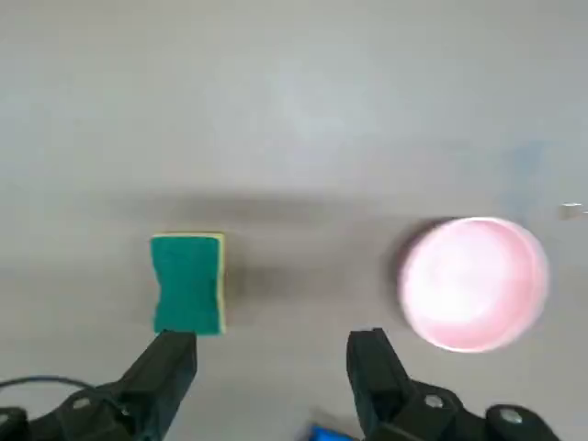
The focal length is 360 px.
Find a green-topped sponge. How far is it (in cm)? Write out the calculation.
Location: (189, 282)
Opposite edges: (159, 284), (224, 283)
Apparent span = √((224 − 159)² + (284 − 283)²) = 65 px
Actual span ≈ 6.4 cm
Depth = focal length × actual span / apparent span = 360 × 6.4 / 65 = 35.4 cm
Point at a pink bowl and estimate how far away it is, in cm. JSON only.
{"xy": [472, 282], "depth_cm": 37.5}
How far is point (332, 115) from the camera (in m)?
0.355
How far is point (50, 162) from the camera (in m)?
0.353
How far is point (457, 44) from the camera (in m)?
0.347
